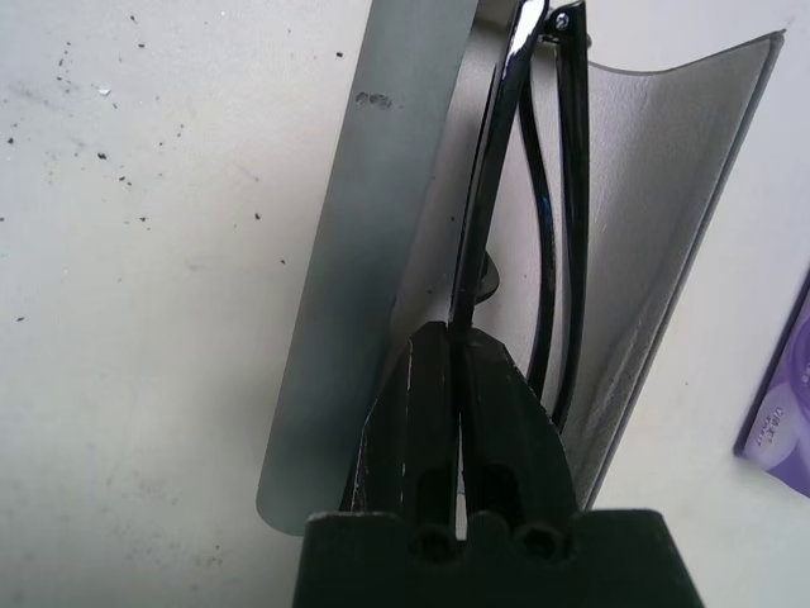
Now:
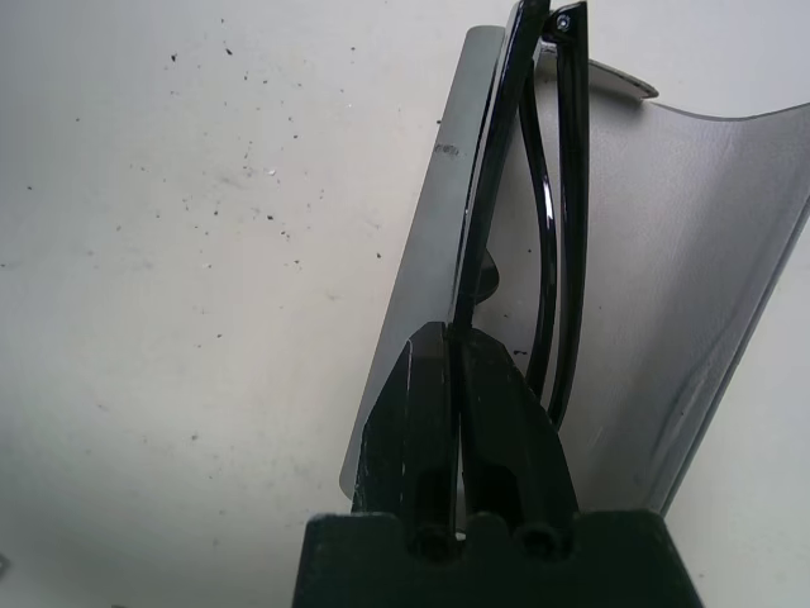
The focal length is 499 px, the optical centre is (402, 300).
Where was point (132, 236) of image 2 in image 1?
out of view
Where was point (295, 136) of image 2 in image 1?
[141, 44]
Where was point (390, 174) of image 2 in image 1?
[275, 112]
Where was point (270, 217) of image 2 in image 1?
[101, 155]
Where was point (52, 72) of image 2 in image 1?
out of view
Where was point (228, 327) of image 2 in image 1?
[36, 308]
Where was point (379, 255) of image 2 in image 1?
[257, 215]
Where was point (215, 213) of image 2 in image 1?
[10, 141]
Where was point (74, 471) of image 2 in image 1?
out of view
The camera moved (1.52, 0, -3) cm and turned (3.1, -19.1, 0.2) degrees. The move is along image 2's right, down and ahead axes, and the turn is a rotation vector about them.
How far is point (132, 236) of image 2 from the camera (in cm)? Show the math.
In image 1: out of view, so can't triangulate
Depth ≈ 17.8 cm
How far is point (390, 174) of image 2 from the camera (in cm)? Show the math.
In image 1: (275, 112)
Lens distortion: small
With the camera's turn undone = (275, 112) rotated by (-3.1, 19.1, -0.2) degrees = (444, 147)
Disparity in x = 444 − 390 = 54 px
Pixels from centre = 444 − 402 = 42 px
Depth = (focal length × move right − pixels from centre × move ahead) / disparity = (499 × 1.52 − 42 × (-3)) / 54 = (758.48 − (-126)) / 54 = 884.48 / 54 = 16.4 cm
